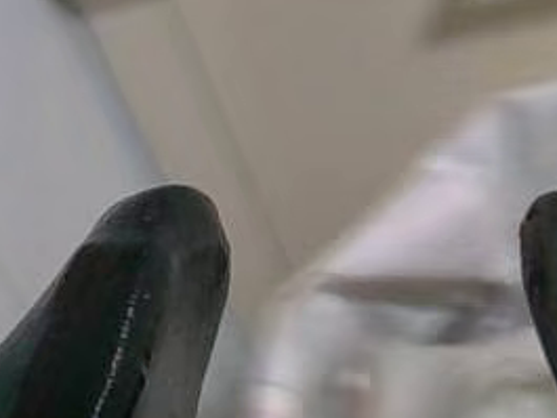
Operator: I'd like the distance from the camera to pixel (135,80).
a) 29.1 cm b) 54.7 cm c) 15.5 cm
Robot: b
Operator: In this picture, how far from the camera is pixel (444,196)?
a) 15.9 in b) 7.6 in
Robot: a
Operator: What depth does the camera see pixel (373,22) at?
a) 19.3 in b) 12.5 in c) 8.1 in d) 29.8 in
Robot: a
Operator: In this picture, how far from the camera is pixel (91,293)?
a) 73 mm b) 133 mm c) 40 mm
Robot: a
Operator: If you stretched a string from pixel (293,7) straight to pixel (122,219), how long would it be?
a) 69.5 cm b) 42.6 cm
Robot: b
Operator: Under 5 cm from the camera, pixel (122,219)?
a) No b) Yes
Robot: a
